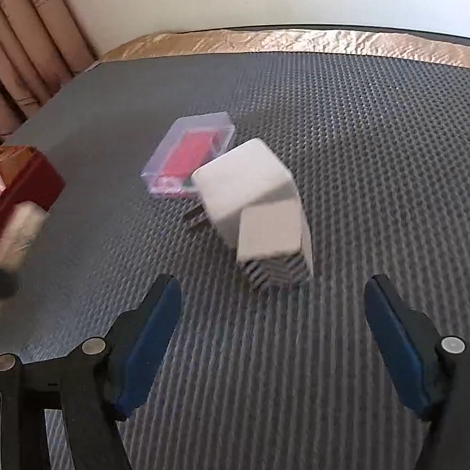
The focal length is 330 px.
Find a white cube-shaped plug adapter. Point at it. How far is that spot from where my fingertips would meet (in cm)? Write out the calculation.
Where the fingertips would meet: at (275, 284), depth ~ 12.9 cm
White cube-shaped plug adapter: at (248, 176), depth ~ 18.2 cm
Ahead = object depth - fingertip depth = 18.2 - 12.9 = 5.3 cm
Right of the fingertips ~ -1.5 cm
Down from the fingertips ~ -4.6 cm
Straight-line distance = sqrt(ahead**2 + right**2 + down**2) = sqrt(5.3**2 + (-1.5)**2 + (-4.6)**2) = 7.2 cm
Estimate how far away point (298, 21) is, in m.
0.416
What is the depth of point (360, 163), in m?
0.206
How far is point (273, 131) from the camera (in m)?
0.252
